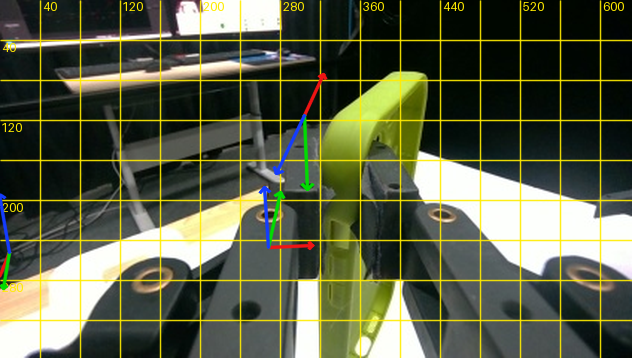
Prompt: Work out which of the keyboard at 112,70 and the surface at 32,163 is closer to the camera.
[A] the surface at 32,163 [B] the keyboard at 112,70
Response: [B]

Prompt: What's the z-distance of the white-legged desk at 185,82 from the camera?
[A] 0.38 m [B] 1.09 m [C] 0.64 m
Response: [B]

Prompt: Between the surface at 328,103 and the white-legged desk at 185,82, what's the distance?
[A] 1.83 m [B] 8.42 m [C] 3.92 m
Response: [A]

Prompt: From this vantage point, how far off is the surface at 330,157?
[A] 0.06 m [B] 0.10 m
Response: [B]

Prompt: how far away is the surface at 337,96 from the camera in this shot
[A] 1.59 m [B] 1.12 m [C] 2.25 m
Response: [A]

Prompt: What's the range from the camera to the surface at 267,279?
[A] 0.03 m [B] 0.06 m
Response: [B]

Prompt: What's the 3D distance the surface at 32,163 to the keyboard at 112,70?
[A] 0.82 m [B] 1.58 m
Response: [A]

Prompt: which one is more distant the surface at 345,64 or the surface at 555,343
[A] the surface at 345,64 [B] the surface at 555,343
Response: [A]

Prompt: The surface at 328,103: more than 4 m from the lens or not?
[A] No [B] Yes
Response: [A]

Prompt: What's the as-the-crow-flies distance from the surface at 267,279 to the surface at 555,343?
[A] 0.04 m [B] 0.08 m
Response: [A]

